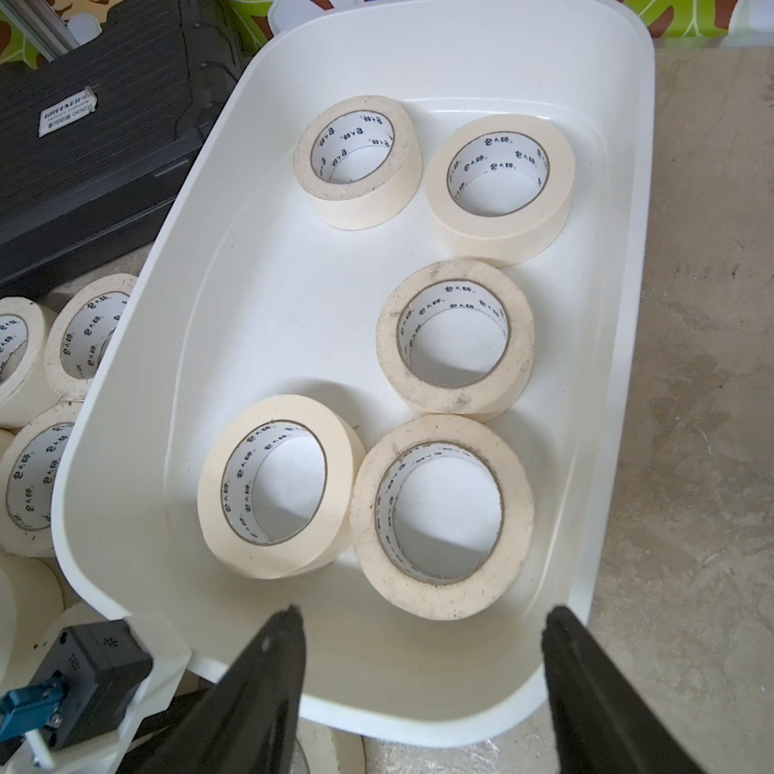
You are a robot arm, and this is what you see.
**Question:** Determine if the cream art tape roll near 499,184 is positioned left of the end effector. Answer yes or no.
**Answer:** No.

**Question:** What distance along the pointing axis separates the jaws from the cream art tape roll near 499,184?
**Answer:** Around 36.0 cm.

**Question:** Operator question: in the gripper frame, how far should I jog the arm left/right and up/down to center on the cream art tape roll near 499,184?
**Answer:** 7.0 cm to the right; 6.5 cm up.

